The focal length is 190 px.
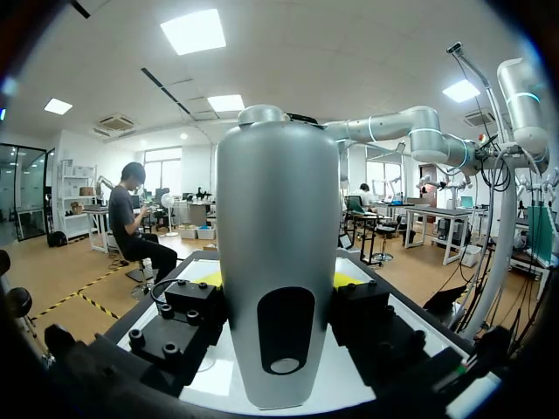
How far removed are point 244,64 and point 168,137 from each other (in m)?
3.431

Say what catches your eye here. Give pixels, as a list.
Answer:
- probe (278,201)

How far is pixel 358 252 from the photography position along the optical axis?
222.0cm

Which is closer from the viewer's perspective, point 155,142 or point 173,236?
point 173,236

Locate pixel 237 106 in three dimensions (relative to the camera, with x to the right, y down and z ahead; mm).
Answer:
(-788, -1835, 3041)

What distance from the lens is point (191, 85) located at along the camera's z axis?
83.57 inches

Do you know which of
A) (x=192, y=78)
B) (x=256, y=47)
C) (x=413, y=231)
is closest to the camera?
(x=256, y=47)

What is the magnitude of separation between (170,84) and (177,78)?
19.1 centimetres

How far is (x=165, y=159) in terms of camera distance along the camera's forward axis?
16.570 feet

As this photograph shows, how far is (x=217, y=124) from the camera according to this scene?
3.758 m

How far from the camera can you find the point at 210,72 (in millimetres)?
1863

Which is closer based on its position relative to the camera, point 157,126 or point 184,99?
point 184,99

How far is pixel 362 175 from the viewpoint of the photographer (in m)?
5.047

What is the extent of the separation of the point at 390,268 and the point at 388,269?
0.148 ft

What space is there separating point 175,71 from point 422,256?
4566 mm

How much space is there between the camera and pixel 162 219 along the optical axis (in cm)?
440.7

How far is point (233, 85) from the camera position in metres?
2.329

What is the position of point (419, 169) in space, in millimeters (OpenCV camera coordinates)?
(4676, -1151, 4782)
